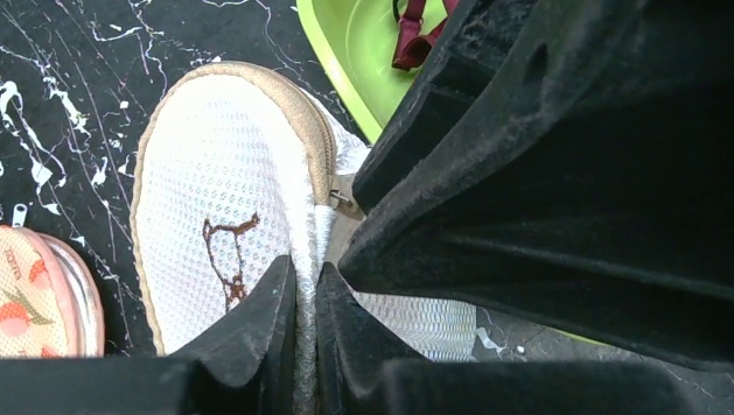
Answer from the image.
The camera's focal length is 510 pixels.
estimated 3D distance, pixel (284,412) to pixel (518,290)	5.4 centimeters
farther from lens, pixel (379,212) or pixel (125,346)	pixel (125,346)
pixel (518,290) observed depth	10.7 centimeters
